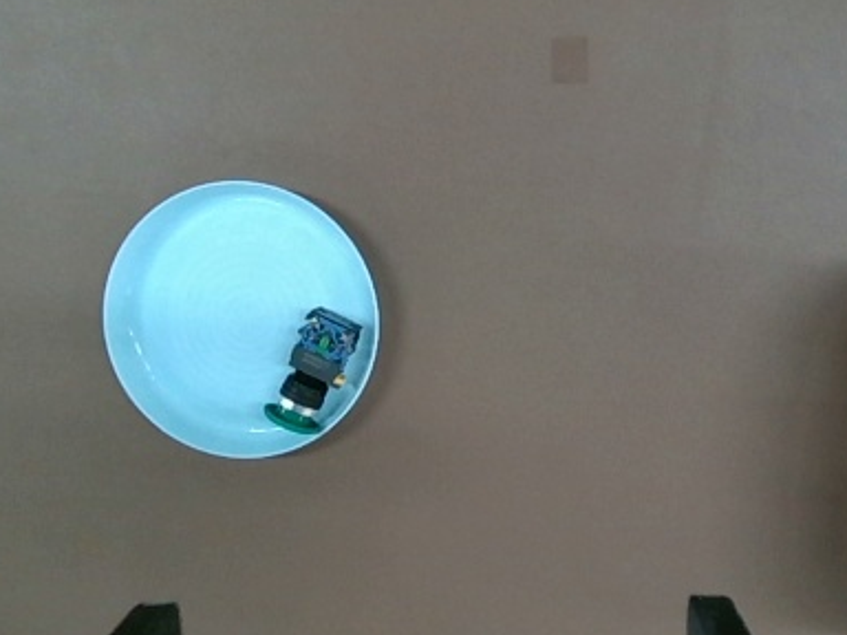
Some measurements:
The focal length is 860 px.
- 3D dist the plate seen at (190,283) to the switch seen at (314,367): 4.3 in.
- the plate seen at (190,283) span across: 7.3 in.
- the plate seen at (190,283) depth (from camera): 22.7 in.
